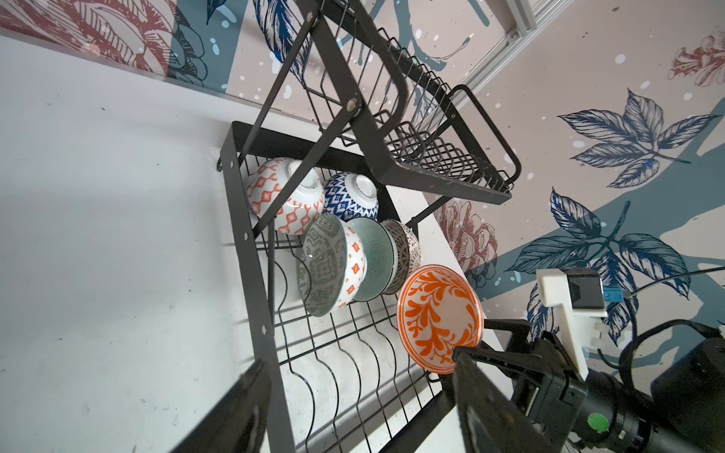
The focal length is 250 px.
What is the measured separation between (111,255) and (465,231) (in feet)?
2.465

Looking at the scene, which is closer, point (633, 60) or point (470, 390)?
point (470, 390)

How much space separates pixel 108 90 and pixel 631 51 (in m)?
0.891

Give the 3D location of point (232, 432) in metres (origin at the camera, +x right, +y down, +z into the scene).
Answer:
(-0.034, 0.052, 0.067)

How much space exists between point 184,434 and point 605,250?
756mm

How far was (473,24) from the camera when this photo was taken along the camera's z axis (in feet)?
1.908

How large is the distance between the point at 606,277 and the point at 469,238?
29.8 cm

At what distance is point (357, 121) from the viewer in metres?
0.174

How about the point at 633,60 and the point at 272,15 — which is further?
the point at 633,60

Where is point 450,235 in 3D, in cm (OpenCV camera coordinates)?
(27.9, 4.0, 78.8)

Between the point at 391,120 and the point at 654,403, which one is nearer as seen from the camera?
the point at 391,120

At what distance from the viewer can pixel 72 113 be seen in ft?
0.930

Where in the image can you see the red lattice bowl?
(267,184)

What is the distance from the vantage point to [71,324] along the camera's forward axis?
20.9 centimetres

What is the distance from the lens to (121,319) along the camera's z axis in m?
0.229

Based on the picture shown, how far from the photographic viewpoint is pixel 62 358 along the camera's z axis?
0.649 feet

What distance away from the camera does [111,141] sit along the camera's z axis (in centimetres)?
29.4

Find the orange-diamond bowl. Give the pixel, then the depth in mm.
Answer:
(329,266), 303 mm

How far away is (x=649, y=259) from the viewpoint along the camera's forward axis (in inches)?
19.55
